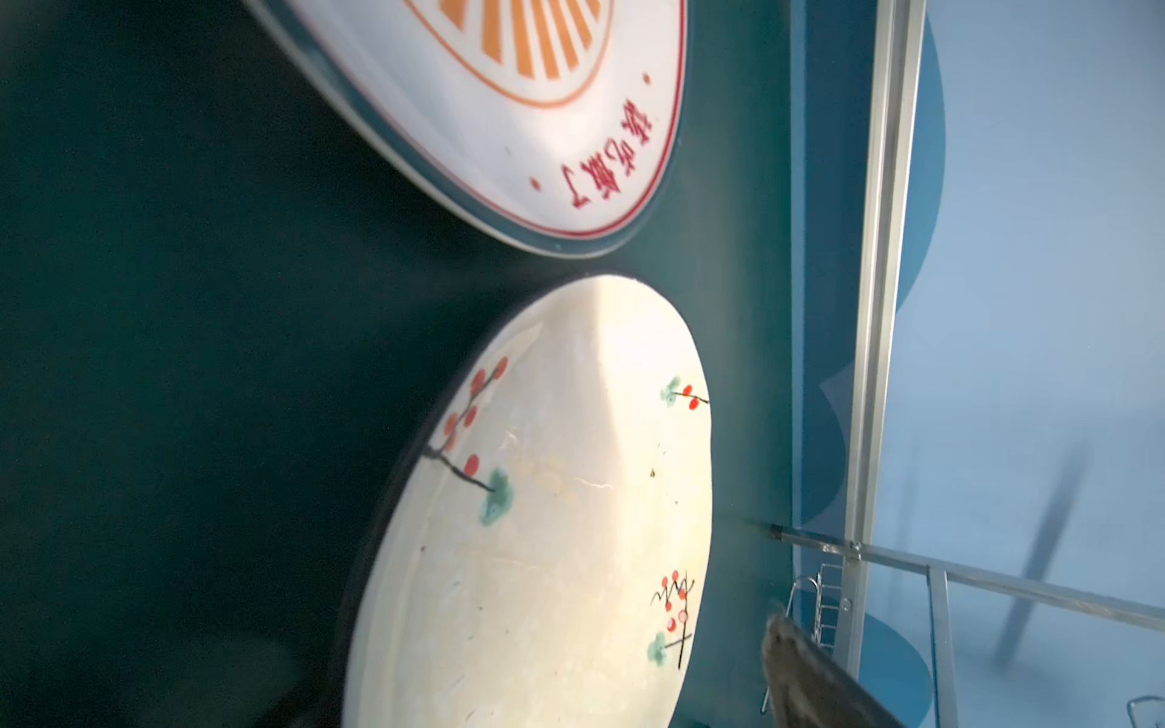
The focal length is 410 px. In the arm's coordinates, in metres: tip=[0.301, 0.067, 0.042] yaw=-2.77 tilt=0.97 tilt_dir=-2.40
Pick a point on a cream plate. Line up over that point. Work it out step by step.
Cream plate: pixel (528, 617)
Where the gripper would land: (480, 576)
Offset right in the picture ≈ 0.018 m
Offset up in the picture ≈ -0.023 m
Picture right, in the arm's axes = (cos(yaw), sin(yaw)) = (cos(-2.77), sin(-2.77)) = (-0.932, -0.363)
Picture up, in the arm's axes = (-sin(yaw), cos(yaw)) = (0.363, -0.932)
Move = offset right × picture right + offset up × picture up = 0.018 × (-0.932, -0.363) + (-0.023) × (0.363, -0.932) = (-0.025, 0.015) m
New position = tip + move = (0.301, 0.067) + (-0.025, 0.015) = (0.276, 0.082) m
Distance to move = √((-0.025)² + 0.015²) = 0.029 m
Lined up before moving (within 0.02 m)? 0.029 ≥ 0.02, so no
